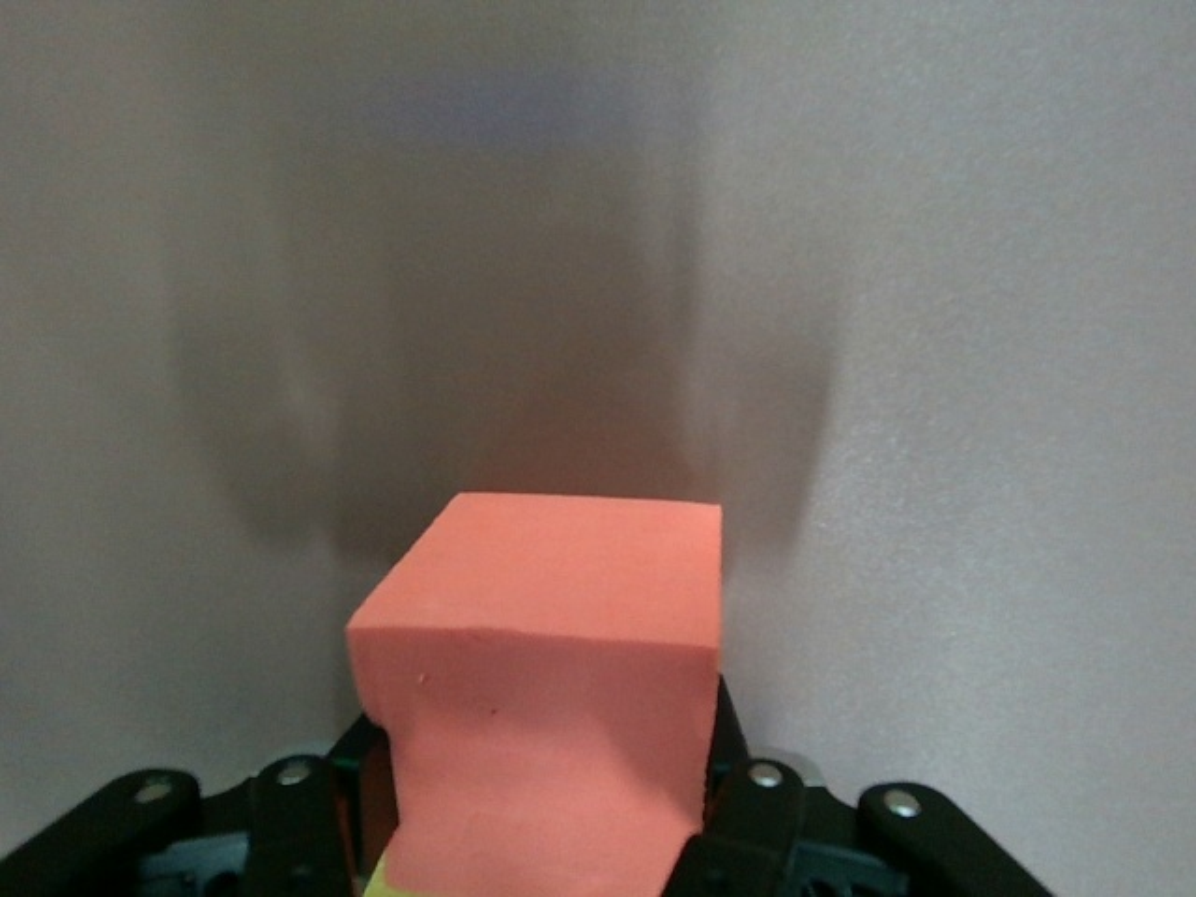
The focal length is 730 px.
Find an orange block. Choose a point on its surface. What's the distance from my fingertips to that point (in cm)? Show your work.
Where the fingertips would meet: at (558, 730), depth ≈ 16.4 cm
Orange block: at (533, 653), depth ≈ 10.8 cm
Forward = object depth - fingertip depth = 10.8 - 16.4 = -5.6 cm
Right of the fingertips ≈ 0.0 cm
Down from the fingertips ≈ -3.3 cm
Total distance = √(forward² + right² + down²) = √((-5.6)² + 0.0² + (-3.3)²) = 6.5 cm
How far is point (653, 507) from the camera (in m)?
0.156
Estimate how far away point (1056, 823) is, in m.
0.175
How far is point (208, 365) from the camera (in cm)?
17.0
